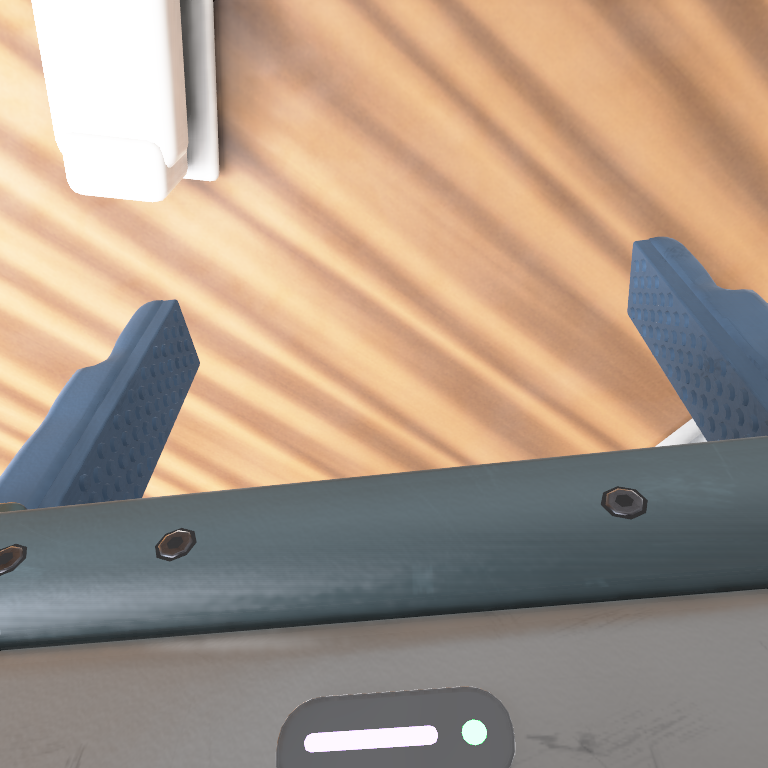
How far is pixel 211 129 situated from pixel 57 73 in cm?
6.7

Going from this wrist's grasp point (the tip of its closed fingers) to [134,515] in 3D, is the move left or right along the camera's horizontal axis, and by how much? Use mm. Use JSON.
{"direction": "left", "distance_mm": 35}

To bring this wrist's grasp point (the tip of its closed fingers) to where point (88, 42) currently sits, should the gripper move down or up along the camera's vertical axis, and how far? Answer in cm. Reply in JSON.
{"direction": "up", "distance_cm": 10.2}

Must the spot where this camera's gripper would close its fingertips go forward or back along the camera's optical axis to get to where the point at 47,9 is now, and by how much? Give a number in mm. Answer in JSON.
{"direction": "forward", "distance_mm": 62}

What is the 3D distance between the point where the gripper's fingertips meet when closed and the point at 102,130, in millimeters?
161

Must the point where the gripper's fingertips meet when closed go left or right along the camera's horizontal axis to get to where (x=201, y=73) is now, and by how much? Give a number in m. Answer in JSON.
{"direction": "left", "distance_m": 0.082}

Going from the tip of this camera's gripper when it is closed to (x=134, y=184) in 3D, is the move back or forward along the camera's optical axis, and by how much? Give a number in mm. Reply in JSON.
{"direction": "forward", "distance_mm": 93}

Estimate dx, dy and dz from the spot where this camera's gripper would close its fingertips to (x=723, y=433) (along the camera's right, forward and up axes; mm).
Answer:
(55, -49, -28)

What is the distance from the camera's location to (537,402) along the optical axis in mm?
386

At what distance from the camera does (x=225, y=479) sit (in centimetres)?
42.4

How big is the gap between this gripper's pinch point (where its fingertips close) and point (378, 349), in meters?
0.203

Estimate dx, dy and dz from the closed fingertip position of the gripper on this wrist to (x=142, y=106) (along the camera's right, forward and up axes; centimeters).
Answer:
(-9.5, 8.0, 8.4)

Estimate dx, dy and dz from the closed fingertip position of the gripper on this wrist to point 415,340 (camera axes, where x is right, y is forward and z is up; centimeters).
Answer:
(1.3, 19.9, 0.5)

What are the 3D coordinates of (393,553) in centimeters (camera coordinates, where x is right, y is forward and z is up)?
(0.1, 6.9, -1.8)

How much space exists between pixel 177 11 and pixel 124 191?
7.0 centimetres

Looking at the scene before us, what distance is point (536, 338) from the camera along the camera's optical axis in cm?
36.0

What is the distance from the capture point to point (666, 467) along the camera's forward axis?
7.3 cm

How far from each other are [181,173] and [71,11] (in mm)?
70

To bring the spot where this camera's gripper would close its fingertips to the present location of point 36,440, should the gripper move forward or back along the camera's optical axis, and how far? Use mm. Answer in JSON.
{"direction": "back", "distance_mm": 45}

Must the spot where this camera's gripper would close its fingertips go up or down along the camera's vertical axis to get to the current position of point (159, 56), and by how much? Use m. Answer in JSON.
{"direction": "up", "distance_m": 0.099}
